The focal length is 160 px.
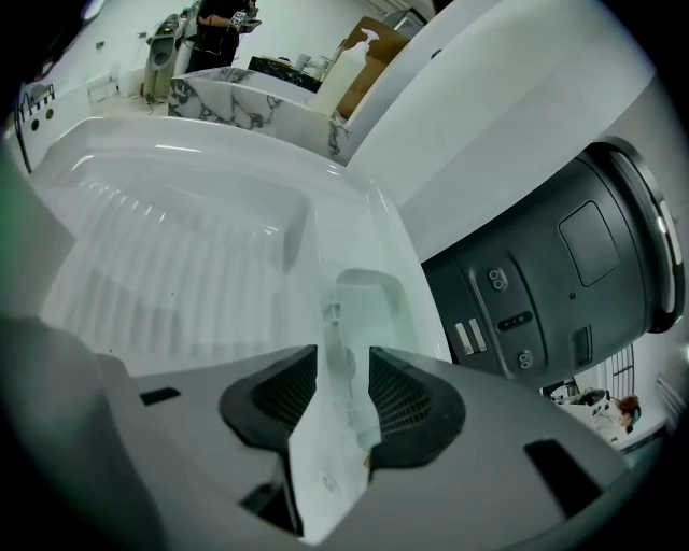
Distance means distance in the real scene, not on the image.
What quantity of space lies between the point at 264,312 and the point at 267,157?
6.51 inches

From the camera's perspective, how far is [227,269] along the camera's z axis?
0.442 feet

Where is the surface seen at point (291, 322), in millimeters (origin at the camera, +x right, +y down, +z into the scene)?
(-52, 51, 150)

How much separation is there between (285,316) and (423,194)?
0.744ft

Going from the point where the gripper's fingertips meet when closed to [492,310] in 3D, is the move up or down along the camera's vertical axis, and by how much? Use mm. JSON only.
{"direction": "down", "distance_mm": 48}

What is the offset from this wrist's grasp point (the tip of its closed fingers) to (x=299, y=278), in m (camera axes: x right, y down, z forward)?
(-0.037, -0.045, 0.050)

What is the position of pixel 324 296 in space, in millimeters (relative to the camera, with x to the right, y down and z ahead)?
(-16, 22, 129)

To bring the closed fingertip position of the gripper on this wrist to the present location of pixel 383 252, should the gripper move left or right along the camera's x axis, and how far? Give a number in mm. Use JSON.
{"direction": "right", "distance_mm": 49}

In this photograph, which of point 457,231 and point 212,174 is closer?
point 212,174

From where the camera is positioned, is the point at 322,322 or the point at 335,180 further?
the point at 335,180

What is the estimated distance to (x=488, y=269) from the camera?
1.054 feet

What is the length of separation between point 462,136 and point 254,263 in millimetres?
273

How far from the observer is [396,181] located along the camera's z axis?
0.21m

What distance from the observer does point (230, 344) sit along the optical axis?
0.11 m

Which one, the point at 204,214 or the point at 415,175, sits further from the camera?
the point at 415,175

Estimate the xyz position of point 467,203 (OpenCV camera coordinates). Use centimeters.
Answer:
(20.7, -11.1, 22.4)

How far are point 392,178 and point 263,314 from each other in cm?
24.9

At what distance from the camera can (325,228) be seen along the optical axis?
162 millimetres

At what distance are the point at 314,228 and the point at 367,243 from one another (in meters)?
0.06

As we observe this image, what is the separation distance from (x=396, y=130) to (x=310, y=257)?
0.26 metres

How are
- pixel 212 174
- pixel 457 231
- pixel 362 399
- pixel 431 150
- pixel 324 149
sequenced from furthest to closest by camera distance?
pixel 324 149 > pixel 457 231 > pixel 431 150 > pixel 212 174 > pixel 362 399

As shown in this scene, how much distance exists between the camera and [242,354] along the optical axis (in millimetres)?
116

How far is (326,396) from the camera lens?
0.323 feet

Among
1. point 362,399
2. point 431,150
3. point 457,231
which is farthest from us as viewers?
point 457,231

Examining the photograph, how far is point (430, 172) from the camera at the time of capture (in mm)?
171

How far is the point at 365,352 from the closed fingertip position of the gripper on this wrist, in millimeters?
29

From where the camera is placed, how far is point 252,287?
0.473ft
